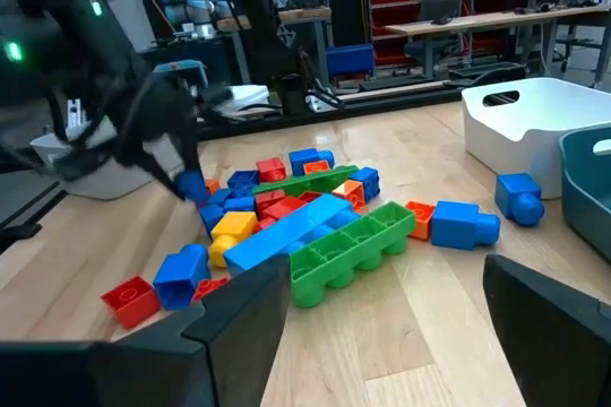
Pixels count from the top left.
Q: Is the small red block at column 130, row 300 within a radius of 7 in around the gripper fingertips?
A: Nope
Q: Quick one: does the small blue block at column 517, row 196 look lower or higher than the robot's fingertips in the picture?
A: Higher
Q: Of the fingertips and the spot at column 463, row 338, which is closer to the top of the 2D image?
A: The fingertips
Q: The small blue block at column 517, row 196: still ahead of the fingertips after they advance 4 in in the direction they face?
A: Yep
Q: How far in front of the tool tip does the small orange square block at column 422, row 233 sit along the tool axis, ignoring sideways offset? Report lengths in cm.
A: 22.5 cm
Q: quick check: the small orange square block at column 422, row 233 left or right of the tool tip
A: Right
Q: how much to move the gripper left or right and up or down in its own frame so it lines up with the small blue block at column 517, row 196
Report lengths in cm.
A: Right 14.9 cm, then down 5.9 cm
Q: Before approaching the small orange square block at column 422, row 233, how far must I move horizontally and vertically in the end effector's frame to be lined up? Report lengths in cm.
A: Right 5.6 cm, then down 9.2 cm
